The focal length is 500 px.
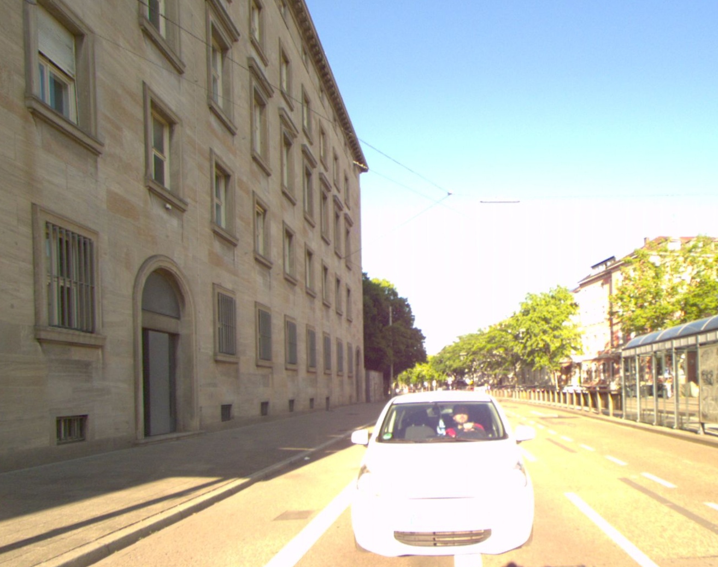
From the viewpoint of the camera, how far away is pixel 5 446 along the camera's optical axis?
910 centimetres

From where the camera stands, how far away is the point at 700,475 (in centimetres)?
700

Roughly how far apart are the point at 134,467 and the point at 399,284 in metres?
54.8

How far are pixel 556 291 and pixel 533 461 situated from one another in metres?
60.3

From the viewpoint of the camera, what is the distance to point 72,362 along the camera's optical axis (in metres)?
10.8

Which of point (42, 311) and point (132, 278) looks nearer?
point (42, 311)

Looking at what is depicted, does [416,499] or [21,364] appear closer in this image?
[416,499]

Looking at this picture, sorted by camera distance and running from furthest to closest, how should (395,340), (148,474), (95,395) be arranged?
(395,340), (95,395), (148,474)

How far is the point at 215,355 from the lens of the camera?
1646 centimetres

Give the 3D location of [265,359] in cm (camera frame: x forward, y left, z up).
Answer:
(2036, 350, -306)

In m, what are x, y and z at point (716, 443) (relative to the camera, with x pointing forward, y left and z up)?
(9.47, -7.99, -3.43)

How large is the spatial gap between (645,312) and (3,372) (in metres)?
40.9

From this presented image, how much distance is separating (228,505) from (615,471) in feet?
21.5

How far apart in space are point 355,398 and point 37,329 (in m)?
28.7

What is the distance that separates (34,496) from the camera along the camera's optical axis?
25.4ft

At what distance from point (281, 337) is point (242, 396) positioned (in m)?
4.72

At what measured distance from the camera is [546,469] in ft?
27.9

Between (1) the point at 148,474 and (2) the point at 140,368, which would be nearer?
(1) the point at 148,474

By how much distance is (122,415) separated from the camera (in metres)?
11.9

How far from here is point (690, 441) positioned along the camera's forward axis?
10.0 meters

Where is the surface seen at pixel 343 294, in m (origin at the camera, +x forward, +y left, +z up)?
(35.16, 0.78, -0.88)

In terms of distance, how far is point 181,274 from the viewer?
49.7ft

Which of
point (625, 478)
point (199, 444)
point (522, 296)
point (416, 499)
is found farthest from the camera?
point (522, 296)
